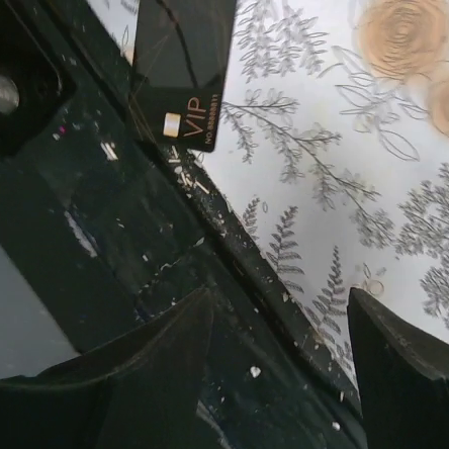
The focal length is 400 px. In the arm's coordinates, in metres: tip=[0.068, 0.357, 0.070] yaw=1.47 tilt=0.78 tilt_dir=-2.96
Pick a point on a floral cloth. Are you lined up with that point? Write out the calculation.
Floral cloth: at (409, 156)
Spot straight below the gripper: (308, 273)
Offset right in the image ≈ 0.047 m
Offset up in the image ≈ 0.057 m
Image right, in the arm's axes = (cos(yaw), sin(yaw)) = (cos(1.47), sin(1.47)) = (0.101, 0.995)
Image up, in the arm's axes = (-sin(yaw), cos(yaw)) = (-0.995, 0.101)
Move = offset right × image right + offset up × image up = 0.047 × (0.101, 0.995) + 0.057 × (-0.995, 0.101) = (-0.052, 0.053) m
Target = tip + move = (0.068, 0.357) + (-0.052, 0.053) = (0.016, 0.410) m
Length of the move = √((-0.052)² + 0.053²) = 0.074 m
Lined up (within 0.02 m)? 0.074 ≥ 0.02, so no
